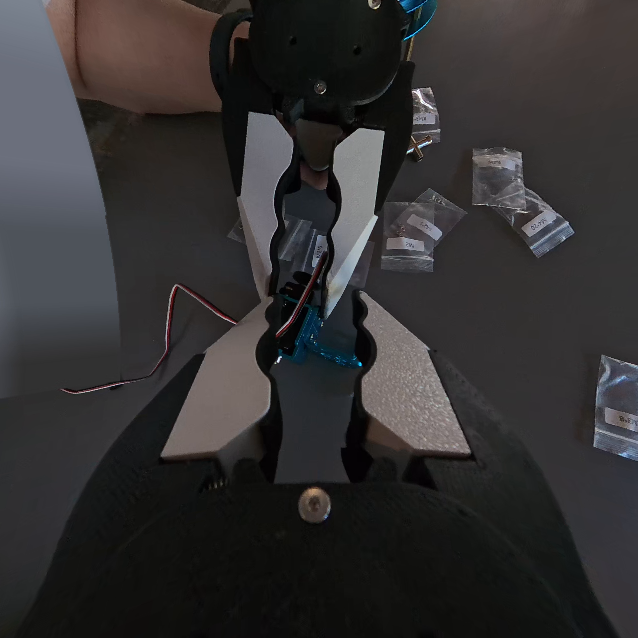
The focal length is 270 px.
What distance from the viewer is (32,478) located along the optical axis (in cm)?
19.2

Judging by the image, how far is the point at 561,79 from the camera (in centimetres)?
25.3

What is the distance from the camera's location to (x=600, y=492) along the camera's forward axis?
0.556 ft

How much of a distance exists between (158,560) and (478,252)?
0.817 feet

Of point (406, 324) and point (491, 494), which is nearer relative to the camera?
point (491, 494)

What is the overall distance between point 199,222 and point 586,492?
1.136ft

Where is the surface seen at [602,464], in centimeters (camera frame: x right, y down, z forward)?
(18.3, 9.4, 17.3)

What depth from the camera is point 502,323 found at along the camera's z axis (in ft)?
0.66

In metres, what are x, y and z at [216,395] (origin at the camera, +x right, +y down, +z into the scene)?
(-0.030, 0.022, 0.077)

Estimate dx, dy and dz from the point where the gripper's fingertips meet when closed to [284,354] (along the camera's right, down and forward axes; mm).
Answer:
(-18, 33, 2)

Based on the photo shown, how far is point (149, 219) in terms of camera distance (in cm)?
24.3

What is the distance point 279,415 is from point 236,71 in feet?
0.64

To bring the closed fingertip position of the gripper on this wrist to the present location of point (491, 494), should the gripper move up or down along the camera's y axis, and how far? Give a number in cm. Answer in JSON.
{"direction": "down", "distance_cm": 4.9}

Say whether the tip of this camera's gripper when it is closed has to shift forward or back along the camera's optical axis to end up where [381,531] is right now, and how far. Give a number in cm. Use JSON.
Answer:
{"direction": "back", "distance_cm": 10.6}

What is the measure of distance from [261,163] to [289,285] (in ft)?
0.21

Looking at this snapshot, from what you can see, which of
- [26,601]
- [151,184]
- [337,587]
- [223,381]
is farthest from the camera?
[151,184]

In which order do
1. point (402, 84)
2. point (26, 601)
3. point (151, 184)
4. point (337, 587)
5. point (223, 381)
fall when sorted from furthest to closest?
1. point (151, 184)
2. point (26, 601)
3. point (402, 84)
4. point (223, 381)
5. point (337, 587)

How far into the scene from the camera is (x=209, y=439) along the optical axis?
65mm

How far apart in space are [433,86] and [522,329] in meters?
0.25

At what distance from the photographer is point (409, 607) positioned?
1.54 inches

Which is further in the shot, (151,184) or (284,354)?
(151,184)

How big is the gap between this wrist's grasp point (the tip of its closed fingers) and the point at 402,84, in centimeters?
11.3

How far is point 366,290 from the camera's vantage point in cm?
21.3

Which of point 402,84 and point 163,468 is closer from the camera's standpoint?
point 163,468

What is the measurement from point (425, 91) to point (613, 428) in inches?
12.38

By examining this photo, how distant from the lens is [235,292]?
0.722 ft

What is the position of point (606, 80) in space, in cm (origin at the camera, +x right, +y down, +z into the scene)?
(26.8, -22.2, 24.9)
